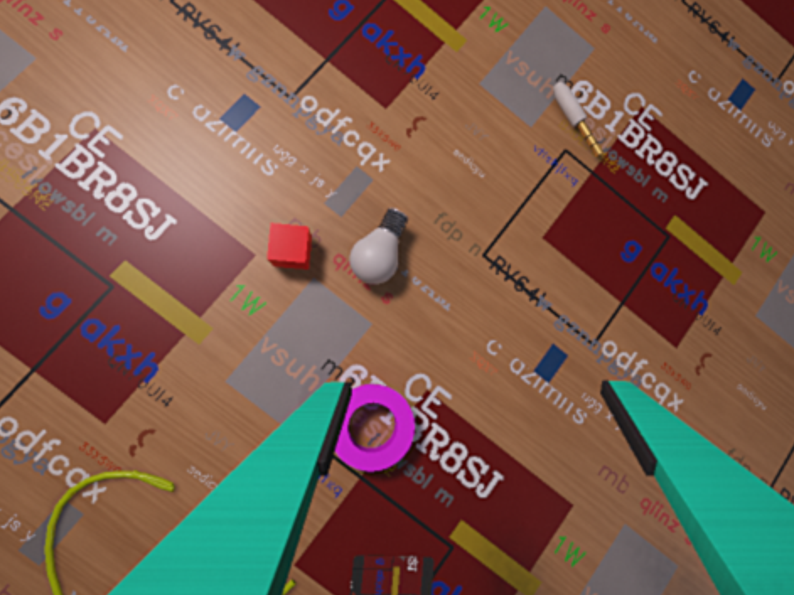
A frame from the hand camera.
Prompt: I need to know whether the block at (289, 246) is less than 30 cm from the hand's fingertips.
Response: Yes.

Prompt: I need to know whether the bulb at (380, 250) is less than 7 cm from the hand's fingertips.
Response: No.

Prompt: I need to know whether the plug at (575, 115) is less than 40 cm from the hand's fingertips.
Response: Yes.

